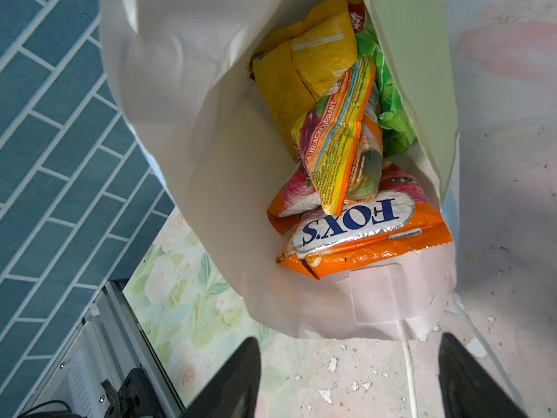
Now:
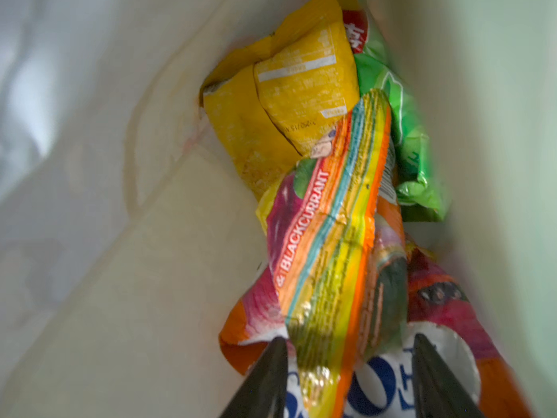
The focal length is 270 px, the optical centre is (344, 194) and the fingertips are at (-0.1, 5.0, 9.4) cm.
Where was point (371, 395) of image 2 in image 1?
[356, 220]
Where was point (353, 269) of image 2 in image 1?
[348, 146]
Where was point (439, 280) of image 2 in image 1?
[403, 175]
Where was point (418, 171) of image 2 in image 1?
[390, 105]
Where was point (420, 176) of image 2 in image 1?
[391, 108]
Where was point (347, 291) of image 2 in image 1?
[344, 155]
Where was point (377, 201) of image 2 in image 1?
[363, 114]
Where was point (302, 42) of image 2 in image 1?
[321, 25]
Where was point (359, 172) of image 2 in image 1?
[354, 101]
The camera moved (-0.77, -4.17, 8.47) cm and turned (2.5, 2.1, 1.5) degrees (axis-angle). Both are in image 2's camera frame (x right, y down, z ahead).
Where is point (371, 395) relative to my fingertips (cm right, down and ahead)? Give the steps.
In image 1: (356, 220)
Lens distortion: small
Without the rotation = (356, 220) rotated by (-2.5, -2.1, -1.5) degrees = (347, 232)
Parallax in y = 232 - 395 = -163 px
Pixels from centre = 232 - 194 = 38 px
Depth = (focal length * move down - pixels from centre * move ahead) / parallax = (270 * (-4.17) - 38 * 8.47) / (-163) = (-1125.9 - 321.86) / (-163) = -1447.76 / (-163) = 8.9 cm
Right of the camera ≈ 0.9 cm
Down from the camera ≈ 6.2 cm
Offset = (right, down, depth) - fingertips = (0.9, 6.2, 8.9) - (-0.1, 5.0, 9.4) = (1.0, 1.2, -0.5) cm
Between the fingers? yes
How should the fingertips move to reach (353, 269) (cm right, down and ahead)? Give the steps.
In image 1: (348, 146)
Lens distortion: small, but non-square pixels can throw off triangulation
Depth by eye ≈ 8.9 cm
Right of the camera ≈ 0.3 cm
Down from the camera ≈ 2.3 cm
Offset = (right, down, depth) - fingertips = (0.3, 2.3, 8.9) - (-0.1, 5.0, 9.4) = (0.4, -2.7, -0.5) cm
Between the fingers? no
